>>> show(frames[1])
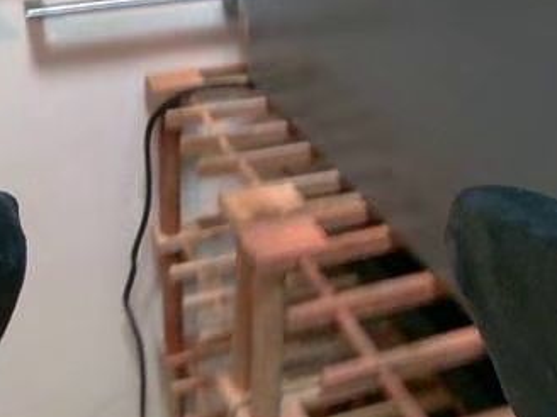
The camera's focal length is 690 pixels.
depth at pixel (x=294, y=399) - 21.6 in.
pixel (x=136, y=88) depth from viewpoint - 25.6 in.
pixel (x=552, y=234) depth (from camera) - 3.3 in.
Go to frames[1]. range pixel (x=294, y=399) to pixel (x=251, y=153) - 7.5 in.
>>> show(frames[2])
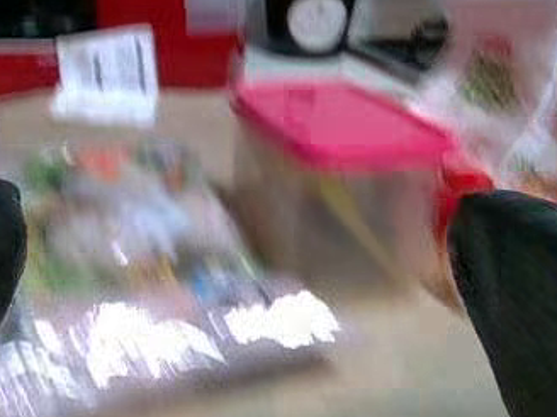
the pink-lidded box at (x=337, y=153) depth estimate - 9.5 in.
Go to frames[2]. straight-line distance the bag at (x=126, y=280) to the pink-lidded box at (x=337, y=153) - 3.3 in.
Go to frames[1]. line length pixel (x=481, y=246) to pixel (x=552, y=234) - 0.6 in.
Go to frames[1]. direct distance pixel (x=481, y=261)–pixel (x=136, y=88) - 23.1 in.
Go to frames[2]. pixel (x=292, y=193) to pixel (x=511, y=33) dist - 4.2 in.
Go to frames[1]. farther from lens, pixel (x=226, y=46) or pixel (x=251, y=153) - Pixel (x=226, y=46).
